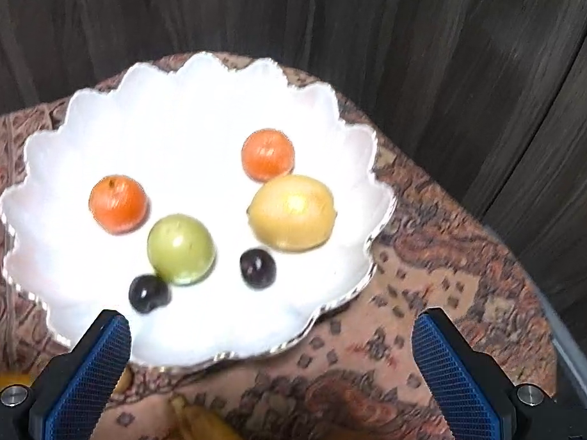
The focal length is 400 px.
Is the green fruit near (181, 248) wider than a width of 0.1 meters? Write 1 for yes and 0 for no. 0
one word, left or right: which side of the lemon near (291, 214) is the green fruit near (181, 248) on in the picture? left
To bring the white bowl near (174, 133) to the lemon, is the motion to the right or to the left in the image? right
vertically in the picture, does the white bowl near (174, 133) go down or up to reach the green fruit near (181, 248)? down
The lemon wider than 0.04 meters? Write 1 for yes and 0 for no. 1
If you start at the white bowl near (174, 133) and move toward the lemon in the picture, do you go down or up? down
